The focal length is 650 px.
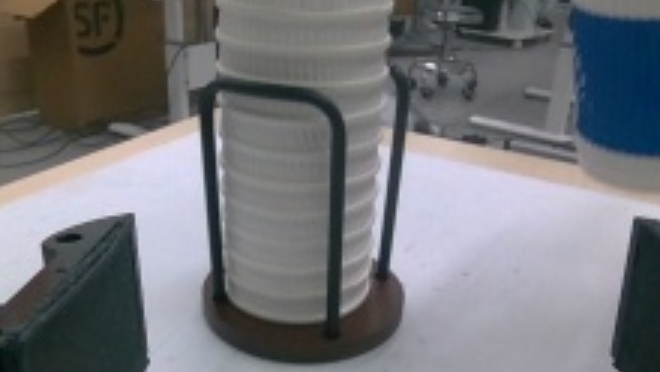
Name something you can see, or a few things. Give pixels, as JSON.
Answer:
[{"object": "black wire holder", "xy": [304, 307]}]

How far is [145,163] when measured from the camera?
550 mm

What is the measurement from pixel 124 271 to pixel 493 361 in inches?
10.15

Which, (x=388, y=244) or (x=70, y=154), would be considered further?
(x=70, y=154)

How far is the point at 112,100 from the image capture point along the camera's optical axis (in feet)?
8.288

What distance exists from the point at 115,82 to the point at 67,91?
0.179 metres

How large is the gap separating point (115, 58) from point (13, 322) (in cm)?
259.3

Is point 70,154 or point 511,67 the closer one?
point 70,154

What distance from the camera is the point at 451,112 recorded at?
121.36 inches

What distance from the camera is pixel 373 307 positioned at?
1.093 feet

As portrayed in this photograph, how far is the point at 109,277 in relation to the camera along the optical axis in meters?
0.087

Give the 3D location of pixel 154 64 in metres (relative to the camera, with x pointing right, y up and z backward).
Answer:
(-0.698, 0.479, -2.621)

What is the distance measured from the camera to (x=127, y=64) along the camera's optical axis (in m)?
2.533

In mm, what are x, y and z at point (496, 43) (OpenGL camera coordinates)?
(1139, 969, -4579)

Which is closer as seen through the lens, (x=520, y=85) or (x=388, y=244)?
(x=388, y=244)

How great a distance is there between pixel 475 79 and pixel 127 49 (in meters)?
1.805

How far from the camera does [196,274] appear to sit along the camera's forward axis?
0.379 m

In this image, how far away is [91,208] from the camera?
1.512ft
